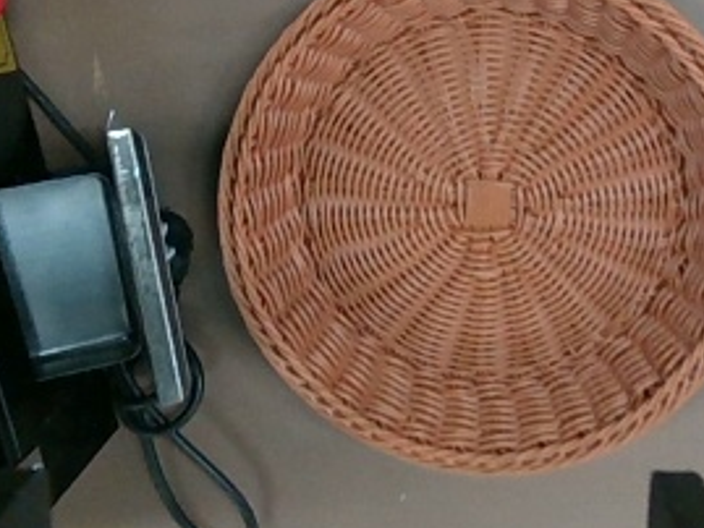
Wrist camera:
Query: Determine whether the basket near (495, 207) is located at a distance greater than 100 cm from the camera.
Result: no
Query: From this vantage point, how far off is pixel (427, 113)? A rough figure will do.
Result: 56 cm
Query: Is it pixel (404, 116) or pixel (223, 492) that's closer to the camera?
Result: pixel (404, 116)
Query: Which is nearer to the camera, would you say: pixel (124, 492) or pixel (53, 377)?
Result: pixel (53, 377)
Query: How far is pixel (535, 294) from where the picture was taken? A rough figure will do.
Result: 59 cm
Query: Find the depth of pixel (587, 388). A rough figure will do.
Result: 58 cm
